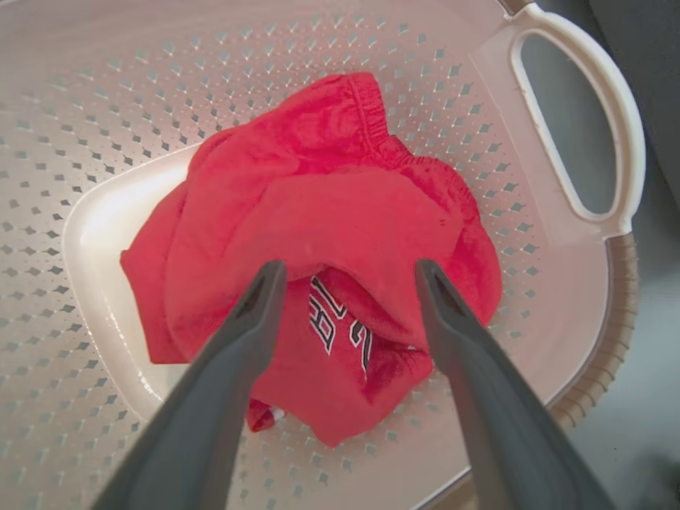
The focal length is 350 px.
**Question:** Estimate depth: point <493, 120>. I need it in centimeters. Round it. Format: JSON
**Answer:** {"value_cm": 19}

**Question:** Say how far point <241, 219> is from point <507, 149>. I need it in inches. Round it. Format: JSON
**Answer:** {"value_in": 6}

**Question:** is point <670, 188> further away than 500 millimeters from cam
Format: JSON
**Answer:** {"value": false}

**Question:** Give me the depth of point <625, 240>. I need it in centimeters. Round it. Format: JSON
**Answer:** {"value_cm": 15}

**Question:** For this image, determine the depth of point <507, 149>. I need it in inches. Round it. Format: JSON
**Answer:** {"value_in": 7}

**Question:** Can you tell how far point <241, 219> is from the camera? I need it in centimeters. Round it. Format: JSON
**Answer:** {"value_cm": 17}

